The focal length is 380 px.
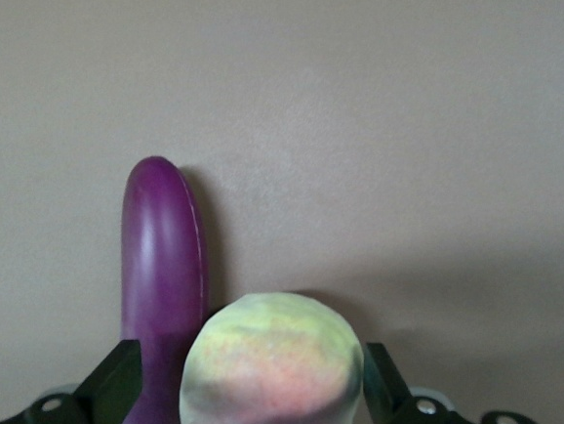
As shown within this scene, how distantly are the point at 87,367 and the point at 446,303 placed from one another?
0.198 metres

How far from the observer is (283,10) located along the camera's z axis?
20.3cm

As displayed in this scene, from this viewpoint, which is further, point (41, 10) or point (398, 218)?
point (41, 10)

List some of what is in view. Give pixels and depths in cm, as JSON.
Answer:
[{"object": "glossy purple eggplant", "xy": [163, 271], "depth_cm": 16.9}]

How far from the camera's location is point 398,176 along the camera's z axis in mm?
186

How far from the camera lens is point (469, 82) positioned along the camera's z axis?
18.2cm

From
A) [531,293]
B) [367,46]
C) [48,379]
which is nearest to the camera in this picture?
[531,293]

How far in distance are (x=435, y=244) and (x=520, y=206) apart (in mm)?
42

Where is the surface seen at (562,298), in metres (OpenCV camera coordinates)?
(0.127, 0.039, 0.169)

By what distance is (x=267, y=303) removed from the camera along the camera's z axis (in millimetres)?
152

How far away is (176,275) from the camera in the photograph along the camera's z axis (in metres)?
0.169

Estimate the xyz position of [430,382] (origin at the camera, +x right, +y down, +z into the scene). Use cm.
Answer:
(7.1, 8.1, 17.8)

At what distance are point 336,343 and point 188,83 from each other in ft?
0.518

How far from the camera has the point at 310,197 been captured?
0.194 metres

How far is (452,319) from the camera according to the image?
17.8cm

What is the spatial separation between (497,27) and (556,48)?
2.8 centimetres

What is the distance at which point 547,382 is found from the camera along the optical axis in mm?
168

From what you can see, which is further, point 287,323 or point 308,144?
point 308,144
